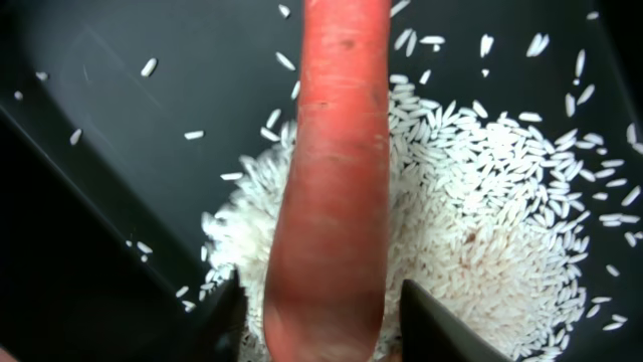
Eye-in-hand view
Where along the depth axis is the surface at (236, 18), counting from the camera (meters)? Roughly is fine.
0.09
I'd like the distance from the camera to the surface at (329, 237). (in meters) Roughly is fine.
0.08
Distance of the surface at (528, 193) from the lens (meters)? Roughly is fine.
0.11
